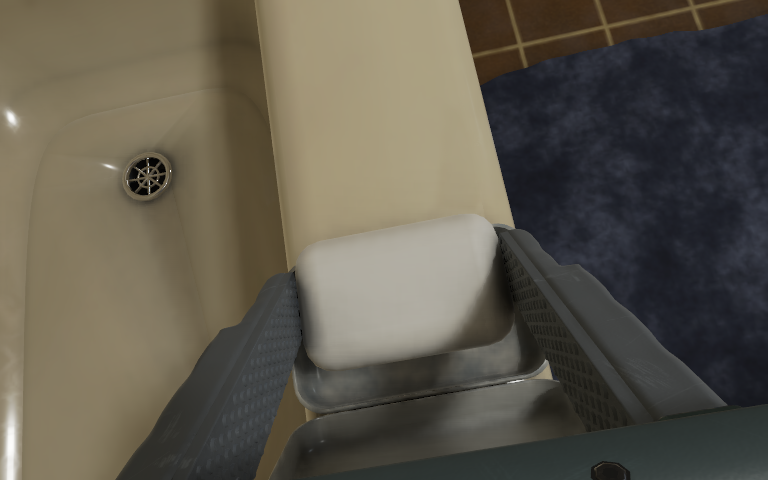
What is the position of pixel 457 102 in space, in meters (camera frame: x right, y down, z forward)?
(0.040, -0.075, 0.279)

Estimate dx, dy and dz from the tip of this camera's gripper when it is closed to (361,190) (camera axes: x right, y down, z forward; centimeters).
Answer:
(-1.8, -4.2, 6.5)

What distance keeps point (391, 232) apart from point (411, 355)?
47 mm

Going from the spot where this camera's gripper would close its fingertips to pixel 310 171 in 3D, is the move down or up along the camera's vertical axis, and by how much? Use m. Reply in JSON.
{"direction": "up", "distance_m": 0.053}

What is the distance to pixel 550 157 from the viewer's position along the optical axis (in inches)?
25.69

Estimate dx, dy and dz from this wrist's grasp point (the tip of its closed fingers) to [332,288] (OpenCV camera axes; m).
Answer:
(-0.026, 0.002, -0.015)

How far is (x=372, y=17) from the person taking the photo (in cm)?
29.9

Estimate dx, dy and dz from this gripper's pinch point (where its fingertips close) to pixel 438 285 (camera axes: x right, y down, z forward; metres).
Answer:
(0.013, 0.001, -0.019)

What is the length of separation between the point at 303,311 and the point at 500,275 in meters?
0.075

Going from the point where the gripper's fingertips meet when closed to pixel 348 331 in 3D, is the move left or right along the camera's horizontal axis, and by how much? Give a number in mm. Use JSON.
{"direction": "left", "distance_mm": 20}

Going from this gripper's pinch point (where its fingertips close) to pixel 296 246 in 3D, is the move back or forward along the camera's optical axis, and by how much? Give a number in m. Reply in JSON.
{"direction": "forward", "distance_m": 0.066}

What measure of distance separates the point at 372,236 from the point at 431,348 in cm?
4.8

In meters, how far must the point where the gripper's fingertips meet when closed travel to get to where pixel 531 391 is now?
0.074

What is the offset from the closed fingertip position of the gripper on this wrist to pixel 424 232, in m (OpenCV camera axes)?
(0.009, -0.019, -0.013)

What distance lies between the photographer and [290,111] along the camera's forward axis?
0.957ft

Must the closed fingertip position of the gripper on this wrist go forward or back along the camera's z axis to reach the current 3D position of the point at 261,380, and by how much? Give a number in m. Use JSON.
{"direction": "back", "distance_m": 0.059}

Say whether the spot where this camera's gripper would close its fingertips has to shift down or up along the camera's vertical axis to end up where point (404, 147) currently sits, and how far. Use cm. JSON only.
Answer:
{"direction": "up", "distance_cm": 6.6}

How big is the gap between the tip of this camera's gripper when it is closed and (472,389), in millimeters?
58

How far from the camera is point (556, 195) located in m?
0.640

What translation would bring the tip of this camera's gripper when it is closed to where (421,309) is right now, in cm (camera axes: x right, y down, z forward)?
(0.7, 0.9, -2.0)
